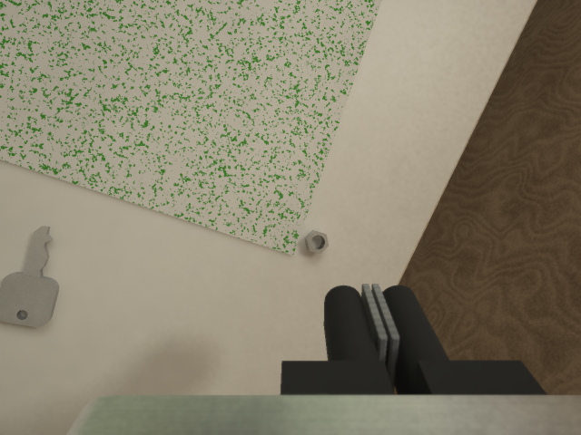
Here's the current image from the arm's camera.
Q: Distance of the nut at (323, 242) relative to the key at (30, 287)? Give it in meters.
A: 0.124
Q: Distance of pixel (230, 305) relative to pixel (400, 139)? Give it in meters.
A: 0.114
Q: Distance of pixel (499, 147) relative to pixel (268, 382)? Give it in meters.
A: 0.410
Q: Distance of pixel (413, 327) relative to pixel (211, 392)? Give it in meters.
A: 0.124
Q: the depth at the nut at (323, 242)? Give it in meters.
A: 0.187
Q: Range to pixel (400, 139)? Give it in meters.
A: 0.196
